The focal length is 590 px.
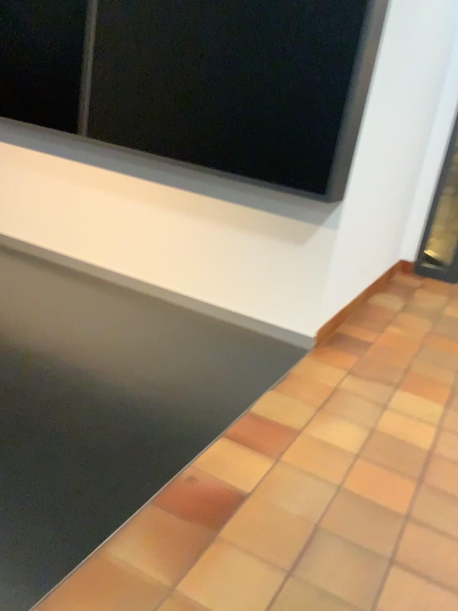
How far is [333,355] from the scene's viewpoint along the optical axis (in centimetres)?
342

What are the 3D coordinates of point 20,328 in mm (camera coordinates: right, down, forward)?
(-1079, 115, 3118)

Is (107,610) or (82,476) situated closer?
(107,610)

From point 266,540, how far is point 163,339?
155cm

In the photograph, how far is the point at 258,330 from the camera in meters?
3.43

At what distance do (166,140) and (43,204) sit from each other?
123 cm

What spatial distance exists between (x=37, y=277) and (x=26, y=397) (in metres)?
1.52

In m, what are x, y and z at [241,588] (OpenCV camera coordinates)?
(0.04, 0.80, 1.71)

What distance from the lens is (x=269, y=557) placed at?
184 centimetres

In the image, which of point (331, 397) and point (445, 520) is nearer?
point (445, 520)

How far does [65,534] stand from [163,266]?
6.64ft

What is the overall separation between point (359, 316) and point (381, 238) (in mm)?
675

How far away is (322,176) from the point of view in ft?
9.12

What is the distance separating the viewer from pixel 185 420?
2.51m

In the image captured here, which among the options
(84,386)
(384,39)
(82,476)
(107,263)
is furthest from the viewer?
(107,263)

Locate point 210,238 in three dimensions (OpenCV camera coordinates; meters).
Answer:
(-0.10, -0.39, 3.41)

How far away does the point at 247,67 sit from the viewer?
9.28ft

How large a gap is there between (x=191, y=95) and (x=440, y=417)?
2029 millimetres

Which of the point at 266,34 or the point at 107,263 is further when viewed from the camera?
the point at 107,263

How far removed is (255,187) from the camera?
297 centimetres

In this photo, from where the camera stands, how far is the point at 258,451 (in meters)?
2.39

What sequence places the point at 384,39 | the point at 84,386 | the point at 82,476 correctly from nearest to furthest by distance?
the point at 82,476
the point at 84,386
the point at 384,39

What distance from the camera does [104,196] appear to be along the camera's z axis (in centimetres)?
369
